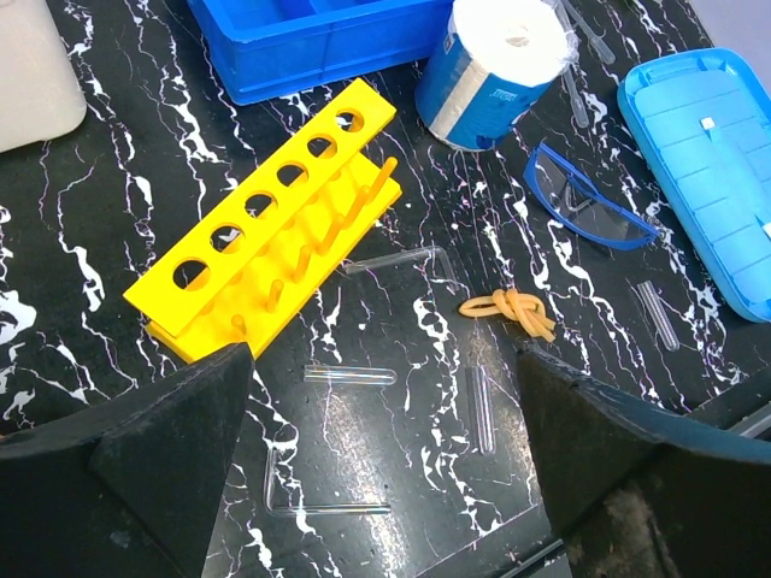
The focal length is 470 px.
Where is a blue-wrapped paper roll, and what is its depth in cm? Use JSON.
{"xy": [504, 48], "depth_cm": 38.8}
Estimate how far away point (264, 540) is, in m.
0.34
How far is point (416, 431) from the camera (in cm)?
38.8
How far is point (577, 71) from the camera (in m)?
0.56
